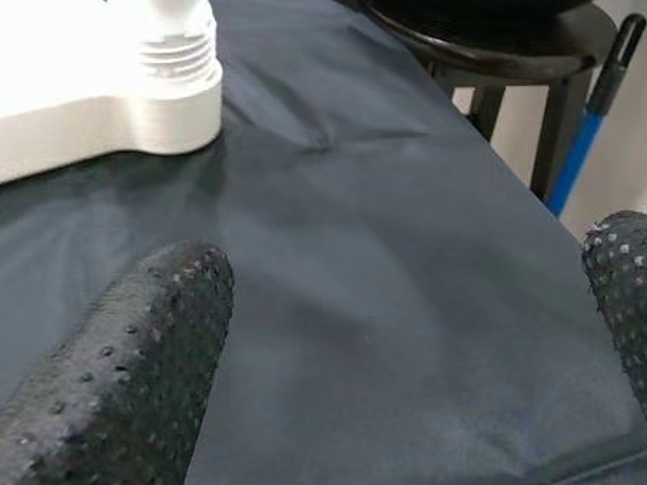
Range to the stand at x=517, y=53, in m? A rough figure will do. approx. 0.51m
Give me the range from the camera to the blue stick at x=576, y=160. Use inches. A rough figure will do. approx. 25in
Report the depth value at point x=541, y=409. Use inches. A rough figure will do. approx. 9in
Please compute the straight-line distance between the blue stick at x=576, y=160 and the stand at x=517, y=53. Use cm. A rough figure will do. approx. 19cm
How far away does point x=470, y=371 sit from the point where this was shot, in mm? approx. 233mm
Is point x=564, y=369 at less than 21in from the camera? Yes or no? yes
